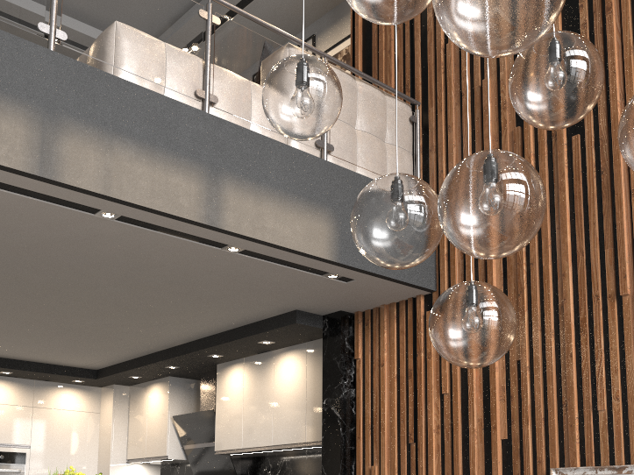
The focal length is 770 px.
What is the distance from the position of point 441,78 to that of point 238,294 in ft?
6.56

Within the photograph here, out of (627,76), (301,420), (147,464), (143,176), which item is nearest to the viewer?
(143,176)

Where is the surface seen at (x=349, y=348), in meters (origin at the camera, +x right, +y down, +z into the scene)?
(0.23, 0.79, 5.50)

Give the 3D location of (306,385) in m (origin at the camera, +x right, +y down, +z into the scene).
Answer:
(-0.08, 1.15, 5.96)

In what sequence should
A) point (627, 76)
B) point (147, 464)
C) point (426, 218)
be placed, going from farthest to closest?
point (147, 464), point (627, 76), point (426, 218)

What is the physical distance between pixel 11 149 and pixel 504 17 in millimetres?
2607

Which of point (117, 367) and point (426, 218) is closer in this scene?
point (426, 218)

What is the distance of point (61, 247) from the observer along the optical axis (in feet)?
14.2

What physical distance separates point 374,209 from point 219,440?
5257 mm

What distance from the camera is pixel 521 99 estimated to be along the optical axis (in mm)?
2069

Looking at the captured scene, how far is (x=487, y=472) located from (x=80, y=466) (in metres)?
5.12

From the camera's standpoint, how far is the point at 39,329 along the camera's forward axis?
20.3 ft

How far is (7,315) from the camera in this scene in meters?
5.79

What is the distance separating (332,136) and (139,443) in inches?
175

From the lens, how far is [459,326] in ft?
6.52

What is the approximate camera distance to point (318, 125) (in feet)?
6.00

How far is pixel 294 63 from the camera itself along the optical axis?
5.95 ft

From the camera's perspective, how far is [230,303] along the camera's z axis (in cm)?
540

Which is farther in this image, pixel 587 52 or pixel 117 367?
pixel 117 367

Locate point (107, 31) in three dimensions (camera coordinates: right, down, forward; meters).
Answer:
(-1.01, -0.97, 4.01)

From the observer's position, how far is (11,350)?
276 inches

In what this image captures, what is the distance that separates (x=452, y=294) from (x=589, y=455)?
2384 millimetres

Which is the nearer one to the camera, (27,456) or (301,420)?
(301,420)
